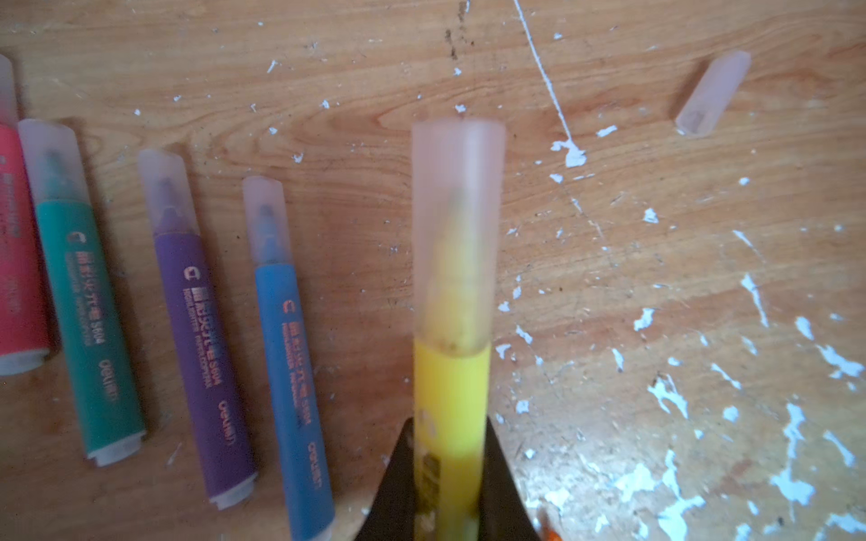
Query: If you swept your gaze across the photo from one side edge to the other, which edge, right or left, should you start from to reach the translucent colourless plastic cap at pixel (263, 190) as early as possible?
Result: Left.
Query: If the translucent colourless plastic cap at pixel (263, 190) were shoved to the left across the picture, would it head toward the edge or the middle?
Result: The edge.
